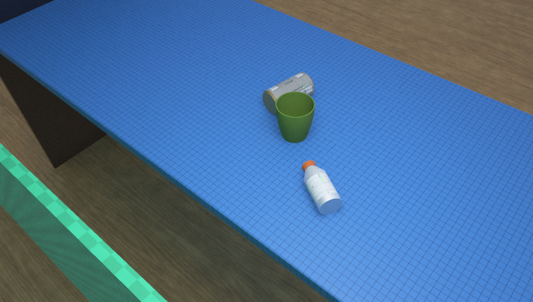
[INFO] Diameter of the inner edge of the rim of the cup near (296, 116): 0.08 m
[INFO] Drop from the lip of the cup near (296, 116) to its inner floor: 0.09 m
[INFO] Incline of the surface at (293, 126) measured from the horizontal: 84°
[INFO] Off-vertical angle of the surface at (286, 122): 4°
